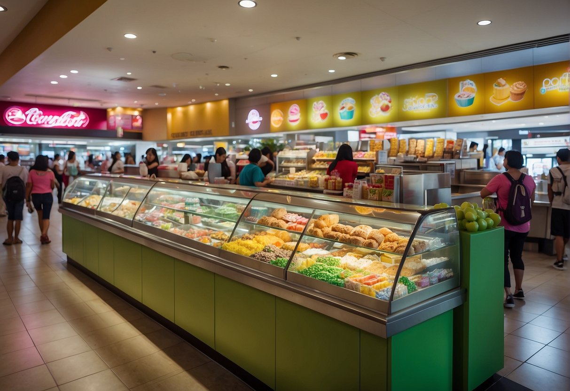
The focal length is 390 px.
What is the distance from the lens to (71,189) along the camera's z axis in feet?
21.0

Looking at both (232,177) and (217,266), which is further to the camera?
(232,177)

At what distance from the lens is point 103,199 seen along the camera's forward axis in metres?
5.39

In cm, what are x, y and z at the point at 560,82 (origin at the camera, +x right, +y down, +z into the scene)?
(441, -180, 629)

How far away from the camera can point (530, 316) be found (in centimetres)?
405

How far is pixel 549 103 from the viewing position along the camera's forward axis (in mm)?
6445

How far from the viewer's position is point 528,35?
5.91 m

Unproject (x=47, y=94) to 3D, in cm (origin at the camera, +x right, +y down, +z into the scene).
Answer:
(-695, -297, 1149)

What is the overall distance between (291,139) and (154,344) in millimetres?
8093

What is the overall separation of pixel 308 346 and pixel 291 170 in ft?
23.1

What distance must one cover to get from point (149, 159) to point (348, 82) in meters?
4.80

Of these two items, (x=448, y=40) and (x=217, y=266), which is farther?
(x=448, y=40)

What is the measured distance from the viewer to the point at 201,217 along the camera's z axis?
4.05m

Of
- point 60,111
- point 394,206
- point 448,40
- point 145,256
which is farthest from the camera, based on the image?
point 60,111

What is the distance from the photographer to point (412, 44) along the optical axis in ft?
21.0

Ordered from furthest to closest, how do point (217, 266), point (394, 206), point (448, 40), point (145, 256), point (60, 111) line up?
point (60, 111)
point (448, 40)
point (145, 256)
point (217, 266)
point (394, 206)

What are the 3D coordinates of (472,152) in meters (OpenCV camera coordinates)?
(3.87, -0.89, 8.12)

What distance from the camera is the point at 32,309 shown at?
14.3ft

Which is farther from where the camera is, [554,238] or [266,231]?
[554,238]

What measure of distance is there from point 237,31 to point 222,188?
2.91 metres

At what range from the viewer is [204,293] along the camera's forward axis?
10.9 ft

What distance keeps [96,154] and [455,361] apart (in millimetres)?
18184

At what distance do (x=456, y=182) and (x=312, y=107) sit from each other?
13.6 feet
